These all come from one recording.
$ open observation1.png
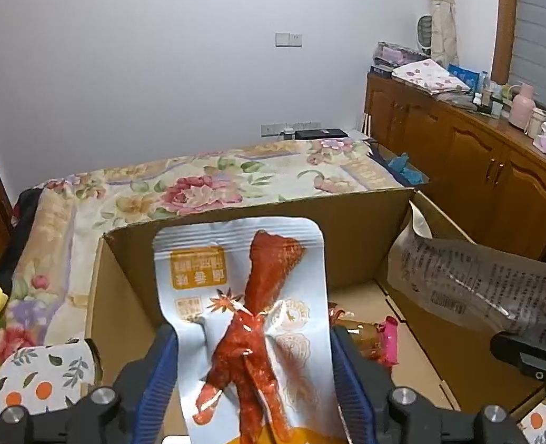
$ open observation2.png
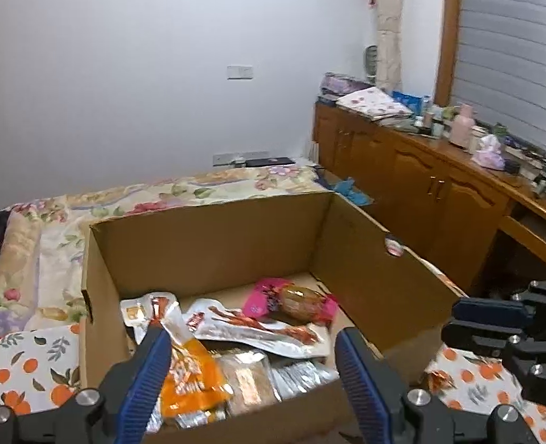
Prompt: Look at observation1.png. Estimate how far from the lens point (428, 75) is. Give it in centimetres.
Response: 157

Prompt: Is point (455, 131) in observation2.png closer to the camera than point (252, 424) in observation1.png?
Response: No.

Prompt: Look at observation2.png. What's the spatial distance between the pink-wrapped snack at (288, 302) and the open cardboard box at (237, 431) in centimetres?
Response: 21

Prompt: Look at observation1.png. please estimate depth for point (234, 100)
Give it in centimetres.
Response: 192

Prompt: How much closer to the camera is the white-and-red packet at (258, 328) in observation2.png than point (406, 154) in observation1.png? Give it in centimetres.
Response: 153

